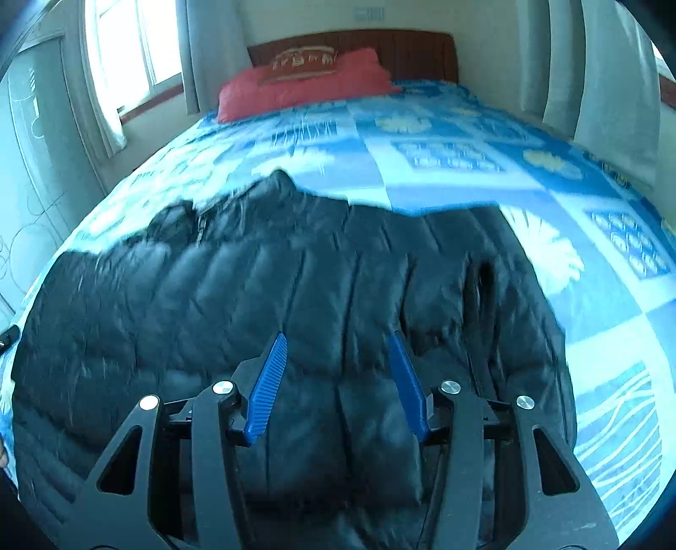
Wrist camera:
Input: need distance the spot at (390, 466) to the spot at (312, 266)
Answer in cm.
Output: 14.3 centimeters
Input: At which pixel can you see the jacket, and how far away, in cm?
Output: (253, 305), 17.7 centimeters
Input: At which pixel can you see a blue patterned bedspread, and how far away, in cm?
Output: (444, 169), 33.3 centimeters
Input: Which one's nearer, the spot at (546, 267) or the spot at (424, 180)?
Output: The spot at (546, 267)
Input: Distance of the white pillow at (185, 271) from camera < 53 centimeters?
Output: Not in frame
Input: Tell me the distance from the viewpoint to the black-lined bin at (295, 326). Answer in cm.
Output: Can't see any black-lined bin
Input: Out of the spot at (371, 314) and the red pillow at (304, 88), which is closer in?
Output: The spot at (371, 314)
